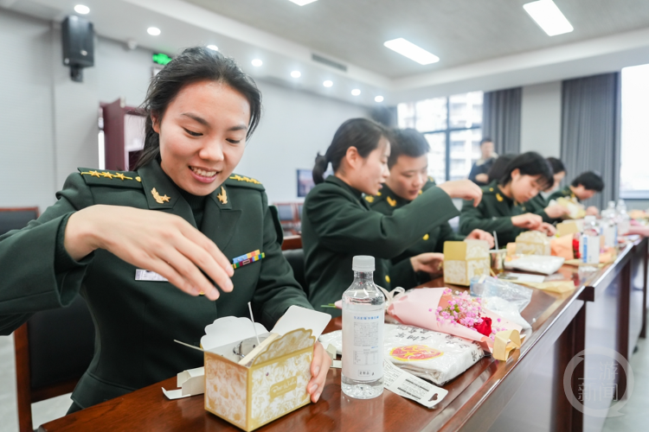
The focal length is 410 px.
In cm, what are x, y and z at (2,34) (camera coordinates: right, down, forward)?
(-322, -182, 411)

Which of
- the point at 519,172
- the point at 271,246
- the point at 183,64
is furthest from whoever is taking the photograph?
the point at 519,172

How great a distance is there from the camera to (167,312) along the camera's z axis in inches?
32.6

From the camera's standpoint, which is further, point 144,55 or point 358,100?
point 358,100

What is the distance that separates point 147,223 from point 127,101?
5217mm

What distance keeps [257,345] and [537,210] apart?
11.7 feet

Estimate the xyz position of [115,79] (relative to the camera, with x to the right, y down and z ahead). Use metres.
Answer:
(-2.53, -1.66, 4.98)

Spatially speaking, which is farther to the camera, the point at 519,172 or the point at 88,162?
the point at 88,162

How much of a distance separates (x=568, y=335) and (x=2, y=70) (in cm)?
521

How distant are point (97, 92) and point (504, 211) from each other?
4508 mm

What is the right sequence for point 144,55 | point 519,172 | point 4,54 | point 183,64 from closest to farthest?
point 183,64 → point 519,172 → point 4,54 → point 144,55

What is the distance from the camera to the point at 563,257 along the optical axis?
190 centimetres

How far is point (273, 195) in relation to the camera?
6992 millimetres

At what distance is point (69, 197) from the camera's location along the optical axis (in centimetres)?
79

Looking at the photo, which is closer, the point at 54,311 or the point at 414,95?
the point at 54,311

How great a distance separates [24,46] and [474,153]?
733 centimetres

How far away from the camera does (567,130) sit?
696 cm

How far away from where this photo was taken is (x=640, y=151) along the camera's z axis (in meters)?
6.52

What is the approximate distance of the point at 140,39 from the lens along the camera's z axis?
16.4 feet

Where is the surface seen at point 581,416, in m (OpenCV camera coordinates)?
(0.87, 0.68, 1.40)

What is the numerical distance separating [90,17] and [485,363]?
5088mm

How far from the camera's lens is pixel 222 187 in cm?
102

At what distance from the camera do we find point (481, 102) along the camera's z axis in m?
7.91
